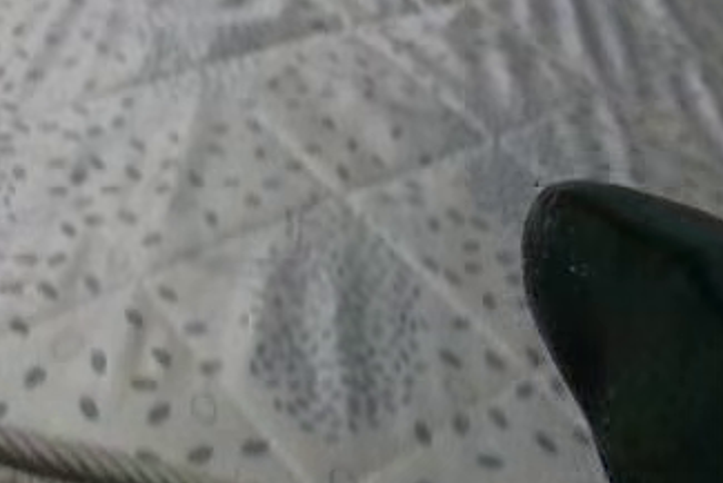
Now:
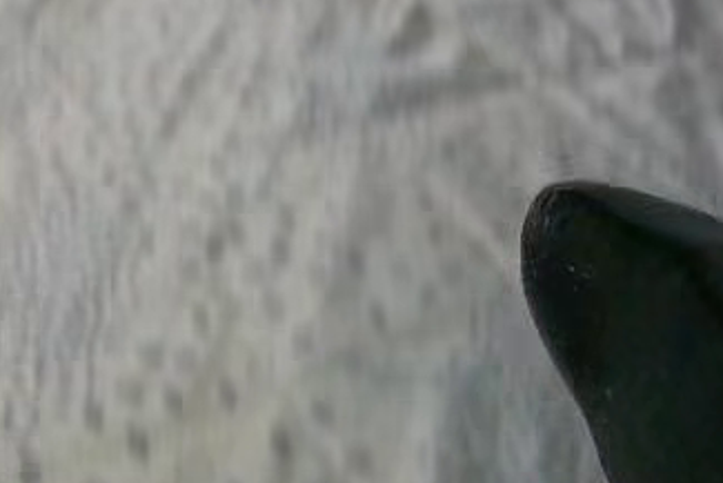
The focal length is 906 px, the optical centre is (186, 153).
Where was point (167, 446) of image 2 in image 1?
[44, 325]
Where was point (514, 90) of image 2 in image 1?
[332, 31]
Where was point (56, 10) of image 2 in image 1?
out of view
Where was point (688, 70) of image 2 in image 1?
[476, 9]
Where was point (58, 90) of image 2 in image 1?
out of view
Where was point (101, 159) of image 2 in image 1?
out of view
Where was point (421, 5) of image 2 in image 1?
out of view
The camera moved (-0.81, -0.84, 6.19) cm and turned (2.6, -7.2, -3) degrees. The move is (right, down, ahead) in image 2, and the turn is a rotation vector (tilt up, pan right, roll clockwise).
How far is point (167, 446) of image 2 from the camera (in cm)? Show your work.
In image 1: (44, 325)
Lens distortion: small
With the camera's turn undone = (44, 325) rotated by (-2.6, 7.2, 3) degrees = (148, 361)
Disparity in y = 361 − 446 = -85 px
Pixels from centre = 361 − 153 = 208 px
Depth = (focal length × move down − pixels from centre × move ahead) ÷ disparity = (906 × (-0.84) − 208 × 6.19) ÷ (-85) = (-761.04 − 1287.52) ÷ (-85) = -2048.56 ÷ (-85) = 24.1 cm
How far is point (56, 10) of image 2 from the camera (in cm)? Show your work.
In image 1: out of view, so can't triangulate
Depth by eye ≈ 40.4 cm
